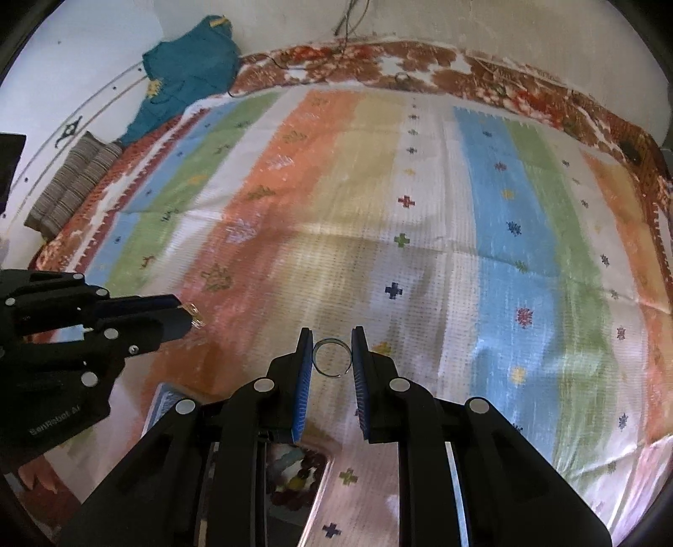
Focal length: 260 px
Would you say the spot at (260,264) sits under 100mm away from the camera?
Nope
How far into the scene is the spot at (483,241), counting from the camera, in millimeters? Reply in plain English.
Along the camera's viewing axis, the spot at (483,241) is 252mm out.
Need depth of the spot at (531,156) from the camera. Answer in millimeters. Reply in plain English.
Relative to the camera, the spot at (531,156) sits at a depth of 328mm.
camera to the spot at (239,127) distance pls
Answer in millimeters. Reply in plain English.
Seen from the camera, the spot at (239,127) lies at a depth of 435mm.
What is the depth value of the spot at (294,449), in millimeters? Reply in plain English.
The depth of the spot at (294,449) is 177mm.
How far does the camera sit from the spot at (184,123), in millimeters? Reply in plain English.
In this image, the depth of the spot at (184,123) is roughly 535mm.
depth from camera for the spot at (220,142)
Answer in millimeters. Reply in plain English.
In camera coordinates, the spot at (220,142) has a depth of 419mm.
